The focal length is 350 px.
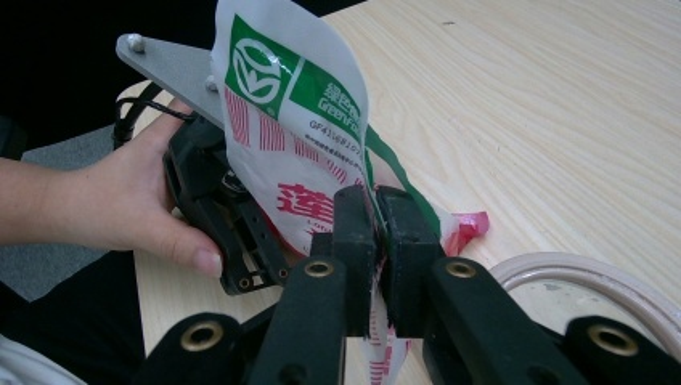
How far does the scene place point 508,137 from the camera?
0.290 m

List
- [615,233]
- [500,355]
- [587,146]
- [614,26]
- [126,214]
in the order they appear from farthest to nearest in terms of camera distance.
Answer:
[614,26]
[587,146]
[615,233]
[126,214]
[500,355]

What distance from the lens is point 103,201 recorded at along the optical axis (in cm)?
19.0

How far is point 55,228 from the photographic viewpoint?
20.0cm

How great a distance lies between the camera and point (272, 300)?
0.229 meters

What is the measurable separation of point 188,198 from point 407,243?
0.135 m

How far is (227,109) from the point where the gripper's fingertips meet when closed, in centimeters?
5.3

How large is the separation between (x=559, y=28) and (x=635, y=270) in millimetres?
281

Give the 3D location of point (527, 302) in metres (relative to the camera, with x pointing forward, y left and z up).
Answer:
(0.131, -0.071, -0.042)

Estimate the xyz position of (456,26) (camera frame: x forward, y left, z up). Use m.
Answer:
(0.397, -0.134, 0.190)

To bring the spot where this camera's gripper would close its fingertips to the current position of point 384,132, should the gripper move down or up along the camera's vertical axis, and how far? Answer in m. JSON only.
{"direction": "up", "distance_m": 0.060}

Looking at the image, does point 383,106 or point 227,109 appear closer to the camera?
point 227,109

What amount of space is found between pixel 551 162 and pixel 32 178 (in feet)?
1.150

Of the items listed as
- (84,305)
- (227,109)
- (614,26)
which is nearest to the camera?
(227,109)

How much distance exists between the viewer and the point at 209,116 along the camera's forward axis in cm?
13.0

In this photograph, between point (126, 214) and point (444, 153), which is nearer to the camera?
point (126, 214)

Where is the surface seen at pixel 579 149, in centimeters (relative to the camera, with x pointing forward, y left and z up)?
(27.3, -18.8, 3.3)

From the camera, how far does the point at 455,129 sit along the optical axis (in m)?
0.302

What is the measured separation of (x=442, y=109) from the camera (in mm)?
318

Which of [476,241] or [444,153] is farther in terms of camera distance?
[444,153]

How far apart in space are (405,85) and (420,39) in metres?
0.084

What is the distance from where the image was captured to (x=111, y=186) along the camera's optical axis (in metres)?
0.189

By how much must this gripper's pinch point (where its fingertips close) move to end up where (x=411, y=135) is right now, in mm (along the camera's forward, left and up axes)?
(191, -54, 56)

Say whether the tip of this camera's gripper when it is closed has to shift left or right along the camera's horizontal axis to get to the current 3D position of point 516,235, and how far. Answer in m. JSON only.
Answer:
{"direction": "right", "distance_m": 0.111}

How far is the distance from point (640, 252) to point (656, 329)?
13.5 cm

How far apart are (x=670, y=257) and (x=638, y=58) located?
217mm

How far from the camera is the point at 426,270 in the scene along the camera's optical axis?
7.4 cm
